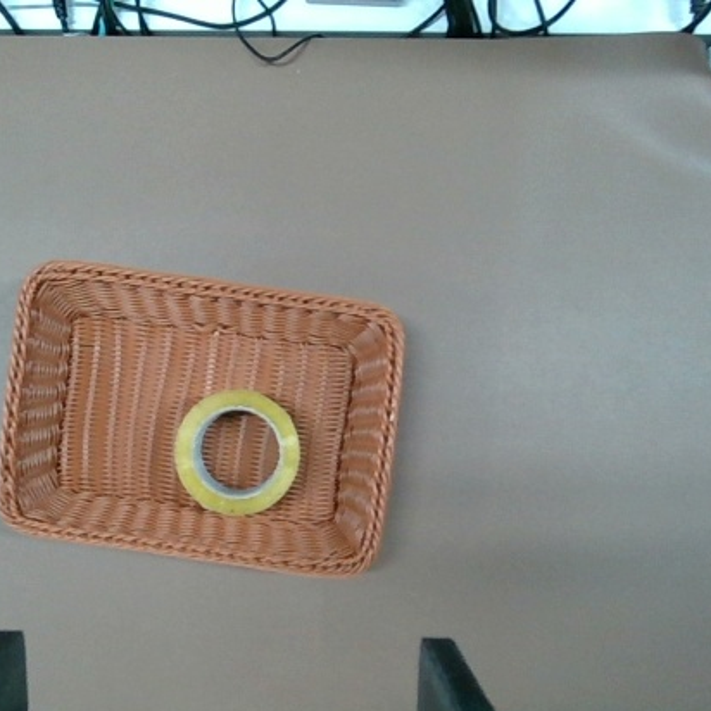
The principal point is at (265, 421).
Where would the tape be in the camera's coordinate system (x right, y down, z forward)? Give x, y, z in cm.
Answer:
(-4.7, 6.7, 60.1)
